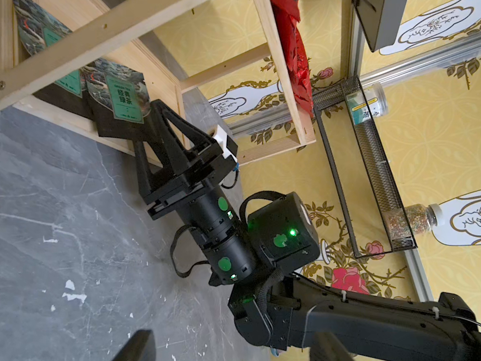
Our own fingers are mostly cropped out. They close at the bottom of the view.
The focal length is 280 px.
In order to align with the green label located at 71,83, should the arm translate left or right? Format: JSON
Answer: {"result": "left"}
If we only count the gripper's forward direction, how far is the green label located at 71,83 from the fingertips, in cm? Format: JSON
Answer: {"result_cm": 20.3}
